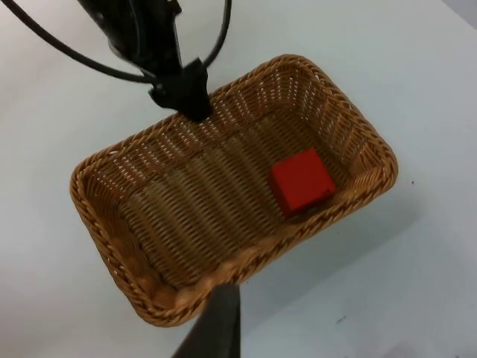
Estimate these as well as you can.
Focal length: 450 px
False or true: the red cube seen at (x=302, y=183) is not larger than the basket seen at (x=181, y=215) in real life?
true
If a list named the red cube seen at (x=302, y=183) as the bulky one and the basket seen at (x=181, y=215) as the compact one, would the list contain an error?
yes
